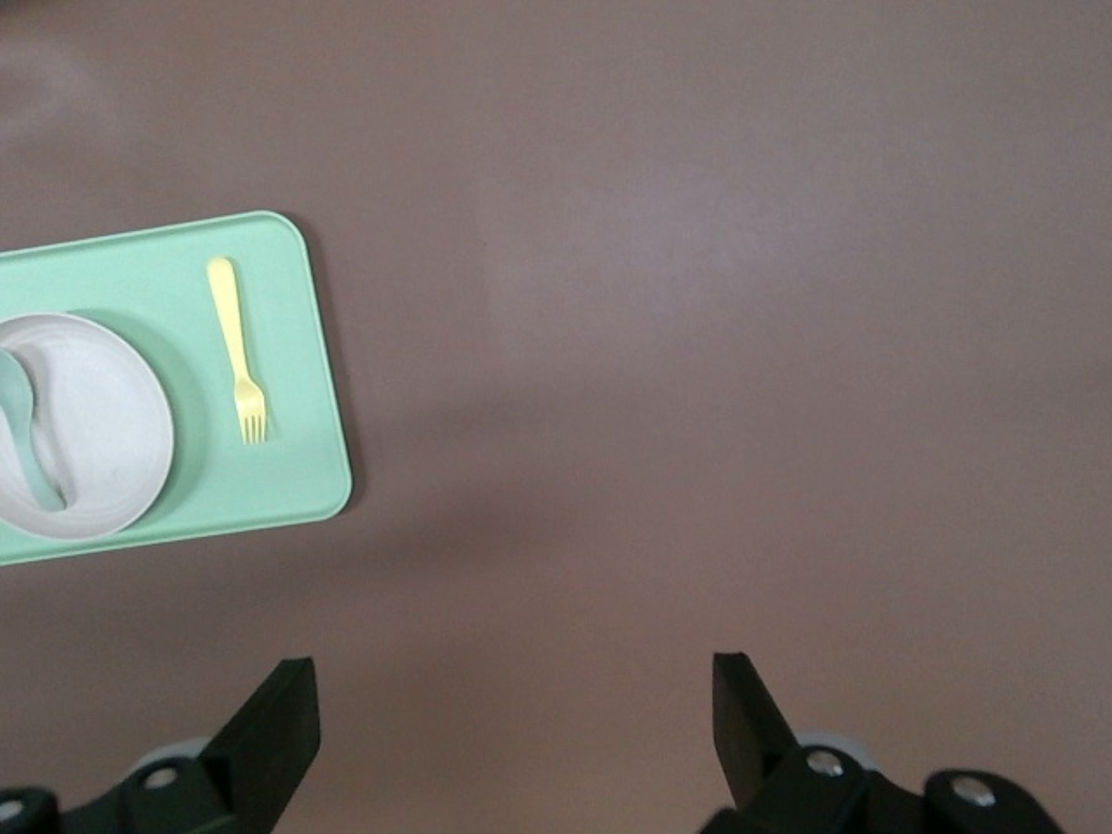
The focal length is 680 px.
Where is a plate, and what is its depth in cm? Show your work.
Location: (101, 433)
Edges: (86, 320), (86, 539)
Size in the image = 539 - 320 = 219 px
Actual size ≈ 19.4 cm
Depth = focal length · actual size / size in the image = 680 · 19.4 / 219 = 60.2 cm
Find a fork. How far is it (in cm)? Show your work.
Location: (221, 277)
Edges: (219, 258), (258, 442)
Size in the image = √((258 - 219)² + (442 - 258)²) = 188 px
Actual size ≈ 15.9 cm
Depth = focal length · actual size / size in the image = 680 · 15.9 / 188 = 57.5 cm
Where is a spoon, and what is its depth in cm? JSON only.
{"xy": [18, 395], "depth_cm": 56.7}
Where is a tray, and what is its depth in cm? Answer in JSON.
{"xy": [136, 282], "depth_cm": 56.8}
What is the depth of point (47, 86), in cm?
54.6
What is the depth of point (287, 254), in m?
0.561
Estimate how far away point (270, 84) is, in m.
0.540
